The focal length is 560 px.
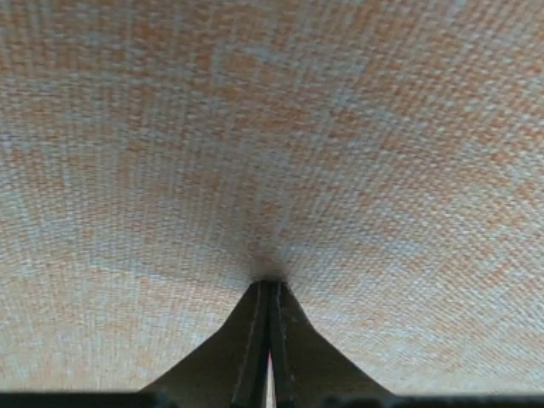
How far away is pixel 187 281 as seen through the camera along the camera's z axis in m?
0.141

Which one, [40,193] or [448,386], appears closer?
[40,193]

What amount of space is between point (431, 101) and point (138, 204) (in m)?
0.062

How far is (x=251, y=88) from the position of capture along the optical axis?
90 mm

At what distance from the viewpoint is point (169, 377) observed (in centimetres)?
8.3

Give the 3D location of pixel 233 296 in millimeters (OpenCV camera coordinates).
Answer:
(-11, 25, 146)

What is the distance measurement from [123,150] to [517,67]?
67mm

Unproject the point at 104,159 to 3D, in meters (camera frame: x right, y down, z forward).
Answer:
(-0.032, -0.008, 0.105)

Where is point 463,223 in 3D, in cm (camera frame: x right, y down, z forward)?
(3.9, 0.4, 11.5)

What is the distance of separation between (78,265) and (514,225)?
0.331 ft

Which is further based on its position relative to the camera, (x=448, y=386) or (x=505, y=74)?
(x=448, y=386)

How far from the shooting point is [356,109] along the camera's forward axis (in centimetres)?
9.2

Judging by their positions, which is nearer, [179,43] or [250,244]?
[179,43]

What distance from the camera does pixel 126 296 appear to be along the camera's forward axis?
0.149 meters

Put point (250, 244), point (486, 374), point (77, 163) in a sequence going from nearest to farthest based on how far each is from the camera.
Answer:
1. point (77, 163)
2. point (250, 244)
3. point (486, 374)

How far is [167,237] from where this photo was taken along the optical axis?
125 millimetres

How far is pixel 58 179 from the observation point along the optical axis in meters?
0.110

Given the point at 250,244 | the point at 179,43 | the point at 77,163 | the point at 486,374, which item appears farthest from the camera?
the point at 486,374

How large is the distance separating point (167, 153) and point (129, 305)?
0.066m

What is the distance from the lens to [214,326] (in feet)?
0.532

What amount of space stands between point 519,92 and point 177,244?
0.077 meters

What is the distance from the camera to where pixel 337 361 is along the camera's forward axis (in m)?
0.089
